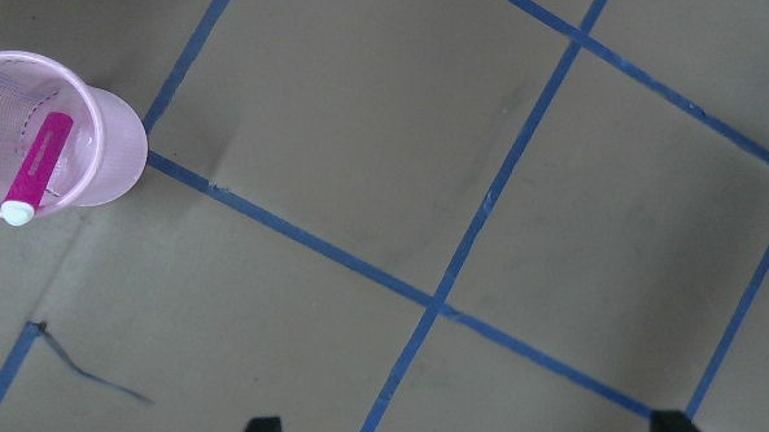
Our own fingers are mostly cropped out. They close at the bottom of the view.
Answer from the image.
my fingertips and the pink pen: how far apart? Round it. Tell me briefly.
It measures 0.27 meters.
